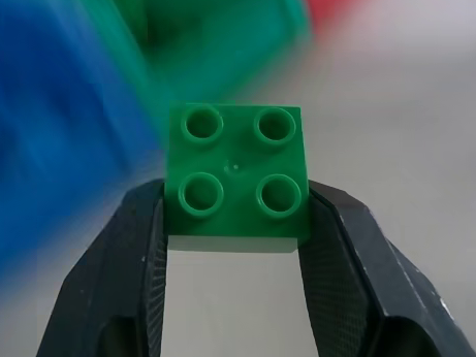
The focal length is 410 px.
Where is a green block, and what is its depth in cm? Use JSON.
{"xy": [235, 177], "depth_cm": 9.4}
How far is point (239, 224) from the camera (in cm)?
8.8
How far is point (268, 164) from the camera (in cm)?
9.5
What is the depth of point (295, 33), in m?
0.23
